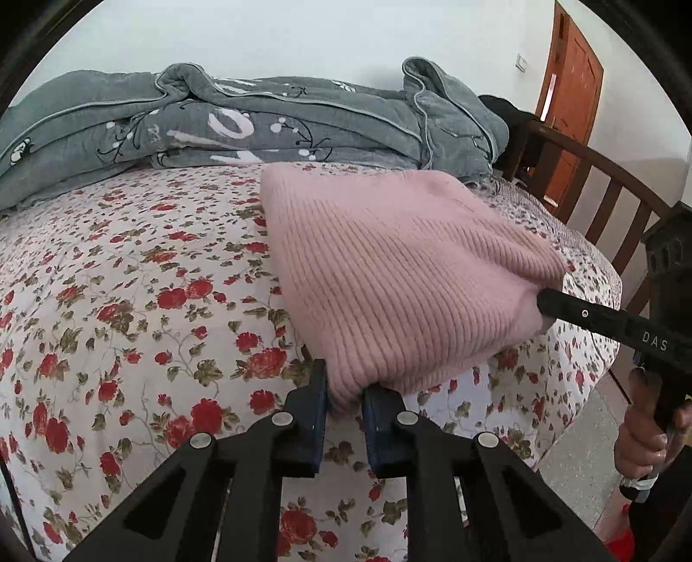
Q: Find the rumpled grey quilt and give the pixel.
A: x=242, y=117
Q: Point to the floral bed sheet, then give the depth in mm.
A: x=130, y=303, 142 millimetres
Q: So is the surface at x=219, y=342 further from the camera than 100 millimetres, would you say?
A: Yes
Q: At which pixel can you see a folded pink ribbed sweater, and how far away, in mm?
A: x=389, y=277, 120 millimetres
